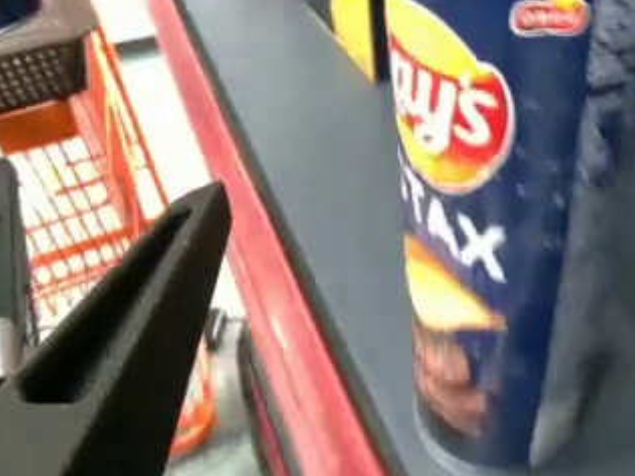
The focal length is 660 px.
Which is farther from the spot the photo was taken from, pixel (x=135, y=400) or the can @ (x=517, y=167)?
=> the can @ (x=517, y=167)
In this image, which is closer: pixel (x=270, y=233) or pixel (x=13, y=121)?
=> pixel (x=270, y=233)
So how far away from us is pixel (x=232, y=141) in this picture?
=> 0.429 m
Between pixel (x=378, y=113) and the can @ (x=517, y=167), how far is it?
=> 0.280 m
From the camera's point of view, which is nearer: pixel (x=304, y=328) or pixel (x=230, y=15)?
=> pixel (x=304, y=328)
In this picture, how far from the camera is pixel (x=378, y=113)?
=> 0.431 m
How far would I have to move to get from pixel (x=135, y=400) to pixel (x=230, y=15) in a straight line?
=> 0.517 m
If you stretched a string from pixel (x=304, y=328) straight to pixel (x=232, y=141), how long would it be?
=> 0.159 m
